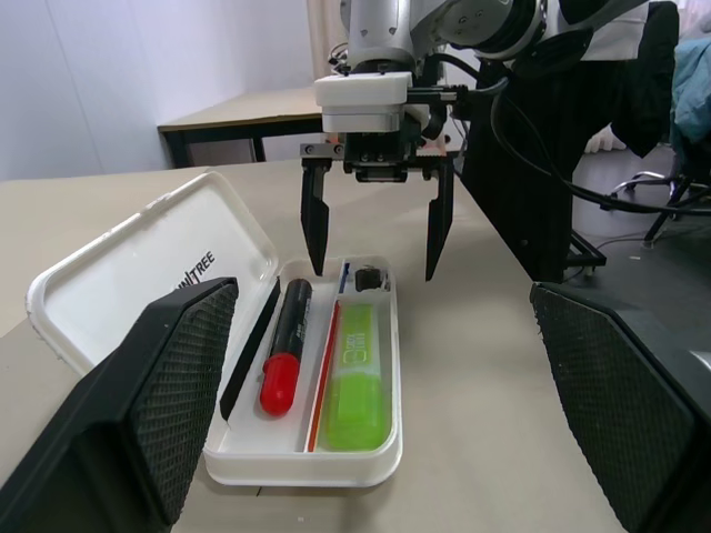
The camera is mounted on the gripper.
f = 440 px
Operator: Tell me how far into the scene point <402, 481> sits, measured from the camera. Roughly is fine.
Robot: 182 millimeters
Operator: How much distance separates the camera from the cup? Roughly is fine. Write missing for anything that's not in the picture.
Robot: missing
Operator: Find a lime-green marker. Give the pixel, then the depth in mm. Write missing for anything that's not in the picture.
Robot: <359, 376>, 220 millimeters
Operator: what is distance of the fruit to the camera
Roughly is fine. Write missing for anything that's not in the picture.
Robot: missing
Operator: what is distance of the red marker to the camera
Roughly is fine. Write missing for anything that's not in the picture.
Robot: 250 millimeters
